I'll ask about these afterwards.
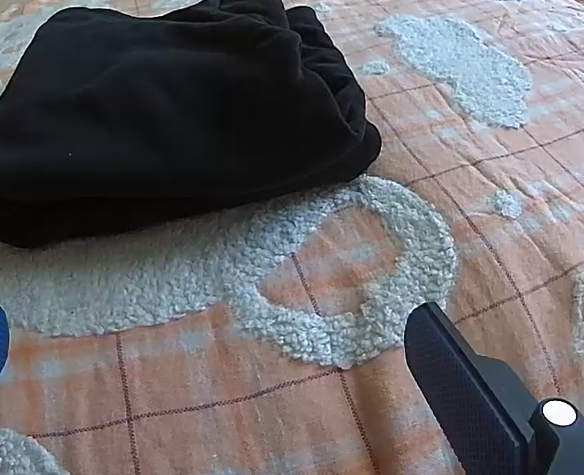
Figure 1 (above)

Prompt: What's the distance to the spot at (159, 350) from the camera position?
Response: 187 mm

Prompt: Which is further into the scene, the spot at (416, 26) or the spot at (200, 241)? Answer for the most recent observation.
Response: the spot at (416, 26)

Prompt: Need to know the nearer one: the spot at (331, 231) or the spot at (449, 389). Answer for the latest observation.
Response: the spot at (449, 389)

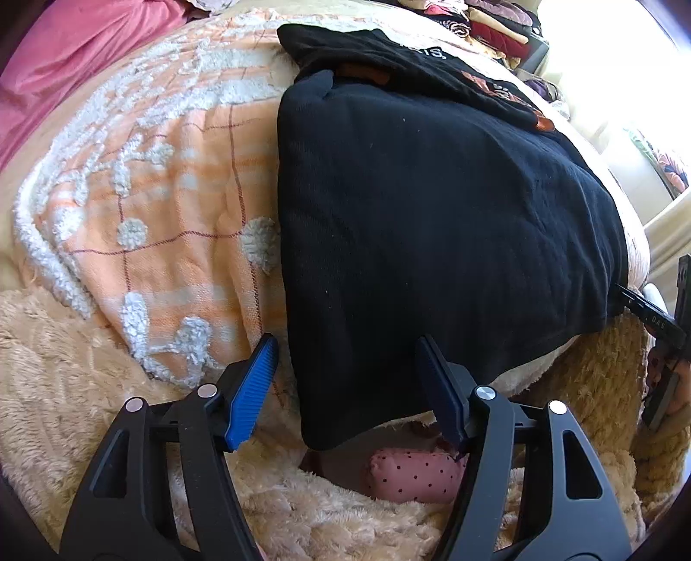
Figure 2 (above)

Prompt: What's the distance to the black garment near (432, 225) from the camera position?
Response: 125 mm

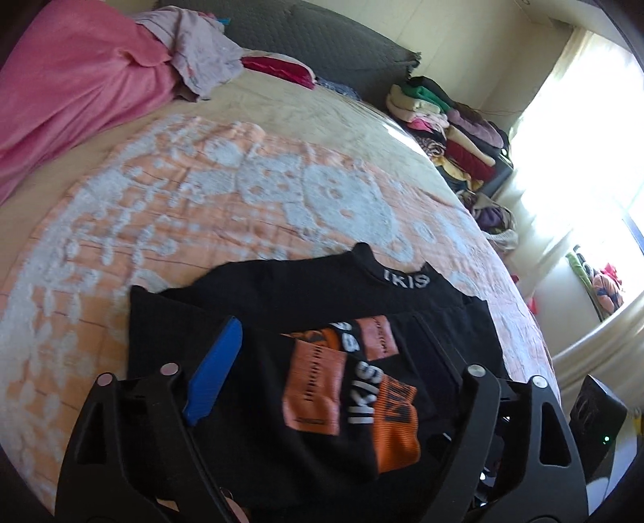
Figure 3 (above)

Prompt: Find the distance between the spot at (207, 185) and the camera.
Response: 299 mm

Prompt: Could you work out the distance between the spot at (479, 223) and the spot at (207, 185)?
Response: 1594 mm

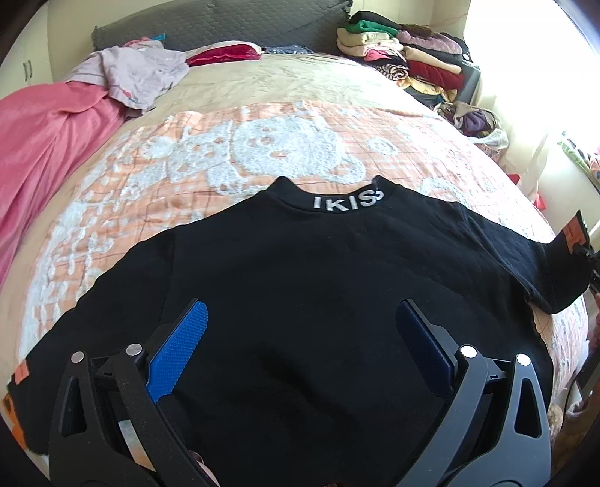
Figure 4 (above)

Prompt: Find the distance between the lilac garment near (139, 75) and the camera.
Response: 497 mm

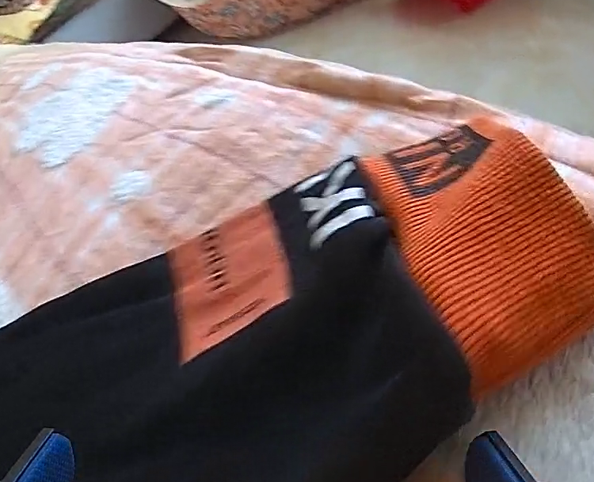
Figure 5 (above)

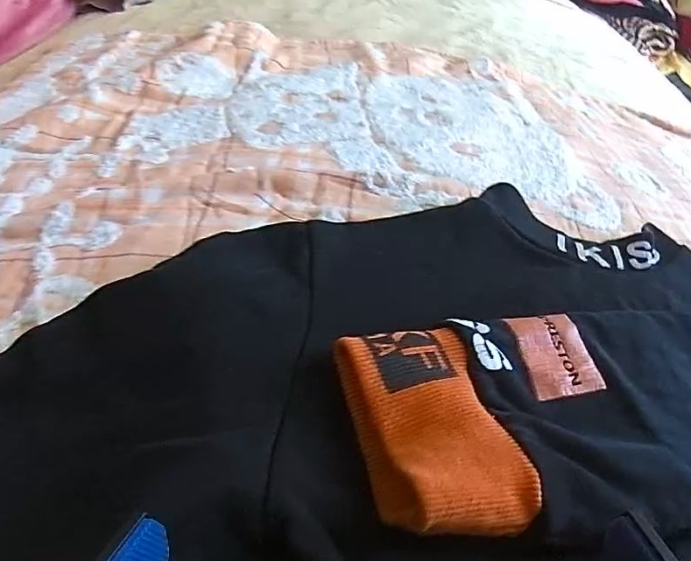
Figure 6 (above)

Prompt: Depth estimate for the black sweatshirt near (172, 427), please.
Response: 171 mm

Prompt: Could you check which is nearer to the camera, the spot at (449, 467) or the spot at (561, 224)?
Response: the spot at (449, 467)

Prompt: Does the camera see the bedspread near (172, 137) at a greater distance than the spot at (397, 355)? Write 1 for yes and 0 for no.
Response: 1

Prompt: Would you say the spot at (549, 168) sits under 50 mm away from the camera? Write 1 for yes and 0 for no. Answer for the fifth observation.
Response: 0

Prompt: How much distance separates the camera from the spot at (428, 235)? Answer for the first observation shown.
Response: 212 mm

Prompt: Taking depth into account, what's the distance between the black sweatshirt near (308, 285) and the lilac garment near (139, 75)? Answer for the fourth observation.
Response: 877 mm

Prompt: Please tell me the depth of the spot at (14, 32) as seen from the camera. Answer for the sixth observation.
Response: 472 mm

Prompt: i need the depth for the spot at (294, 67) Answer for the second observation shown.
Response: 198 mm

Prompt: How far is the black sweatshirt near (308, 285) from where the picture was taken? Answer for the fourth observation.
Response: 189 mm

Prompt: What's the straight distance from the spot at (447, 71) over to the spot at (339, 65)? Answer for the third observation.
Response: 1135 mm

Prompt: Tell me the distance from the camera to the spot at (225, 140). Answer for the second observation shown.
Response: 124 mm

